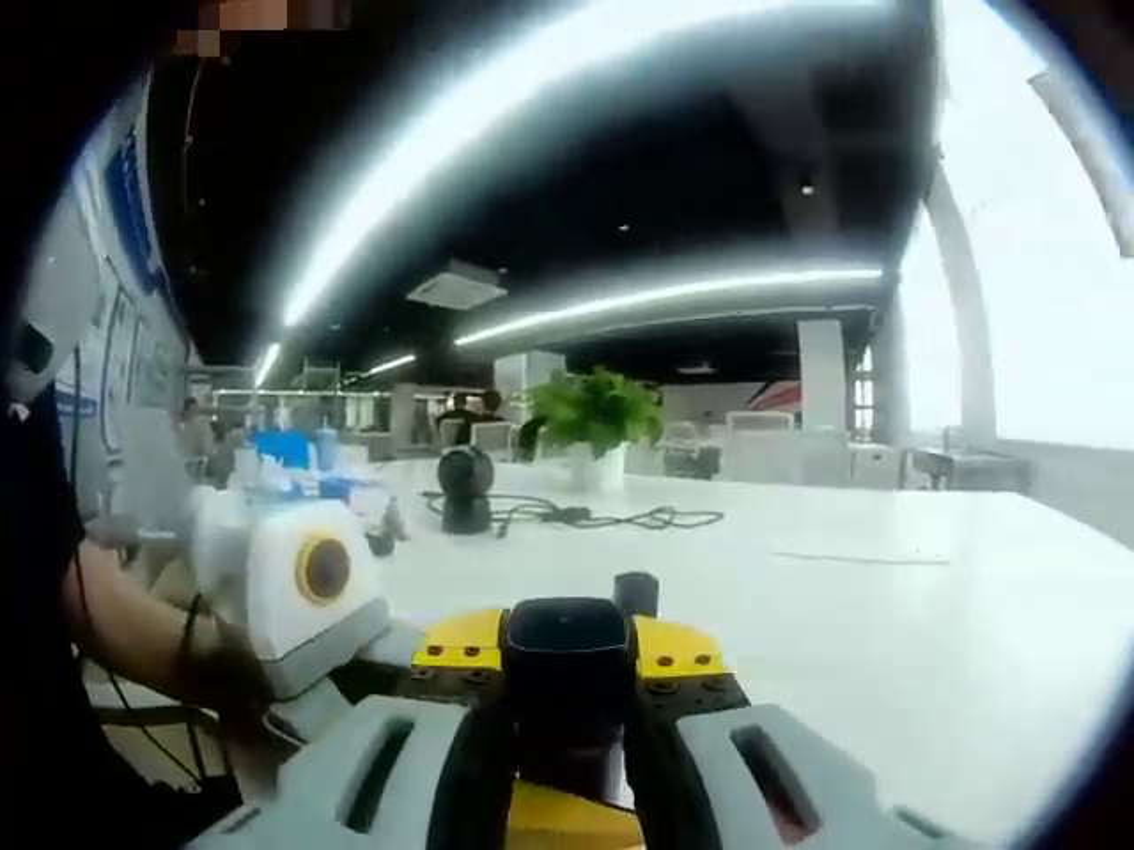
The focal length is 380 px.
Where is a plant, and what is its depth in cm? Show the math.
Location: (599, 408)
Edges: (542, 428), (652, 393)
Apparent size = sqrt((652 - 542)^2 + (428 - 393)^2) = 115 px
Real size ≈ 27.6 cm
Depth = focal length * real size / apparent size = 380 * 27.6 / 115 = 91.2 cm
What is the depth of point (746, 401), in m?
4.601
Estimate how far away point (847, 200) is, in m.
1.847
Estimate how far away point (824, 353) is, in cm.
380.4
